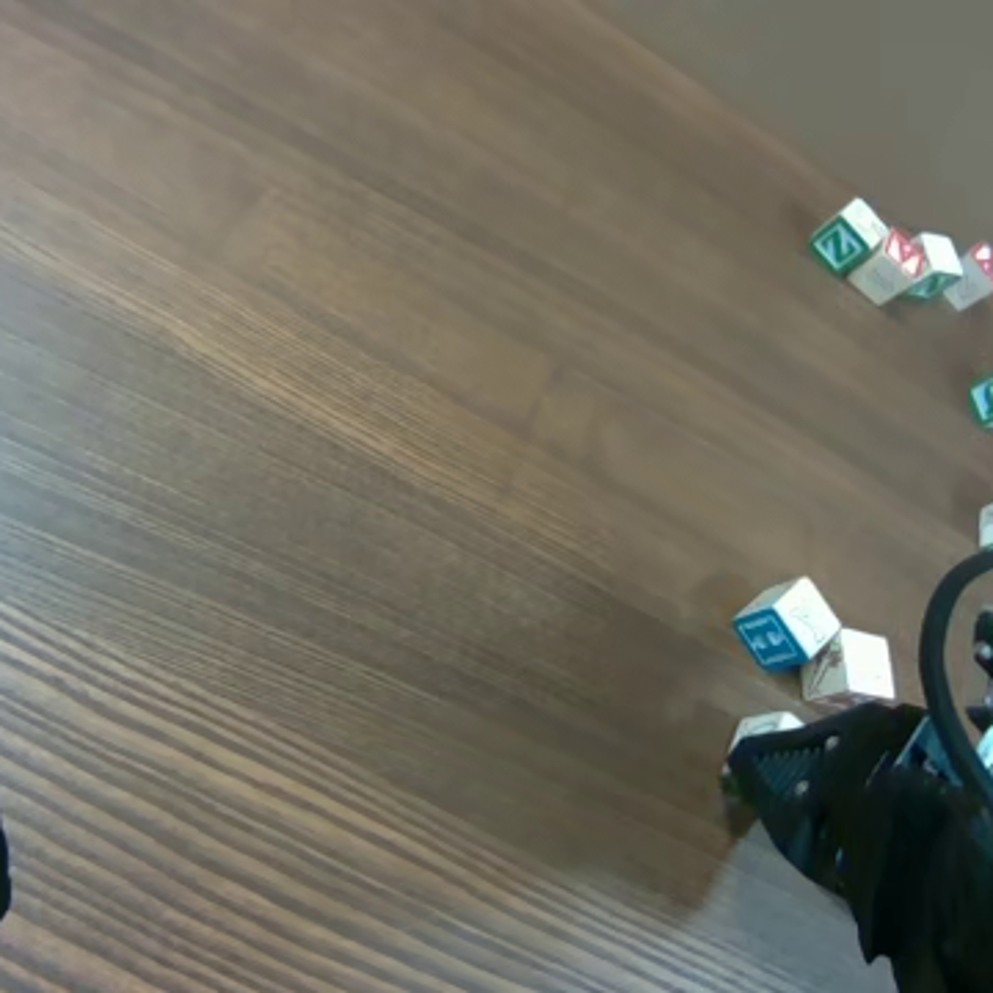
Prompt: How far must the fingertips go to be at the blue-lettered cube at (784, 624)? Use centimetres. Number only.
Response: 34.7

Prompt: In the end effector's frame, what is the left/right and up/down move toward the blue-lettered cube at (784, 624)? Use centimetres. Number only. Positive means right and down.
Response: (15.5, 15.7)

